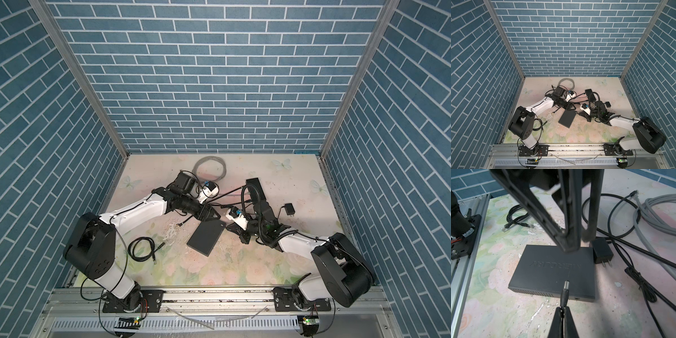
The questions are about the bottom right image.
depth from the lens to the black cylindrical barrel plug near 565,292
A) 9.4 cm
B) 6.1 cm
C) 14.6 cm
A)
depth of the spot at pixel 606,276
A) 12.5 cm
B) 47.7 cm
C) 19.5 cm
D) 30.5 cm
C)
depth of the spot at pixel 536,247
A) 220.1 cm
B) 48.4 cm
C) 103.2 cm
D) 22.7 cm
D)
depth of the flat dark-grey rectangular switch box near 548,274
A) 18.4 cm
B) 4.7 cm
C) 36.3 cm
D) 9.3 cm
A)
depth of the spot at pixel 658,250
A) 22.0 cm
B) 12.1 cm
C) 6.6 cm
A)
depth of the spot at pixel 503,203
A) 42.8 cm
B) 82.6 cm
A)
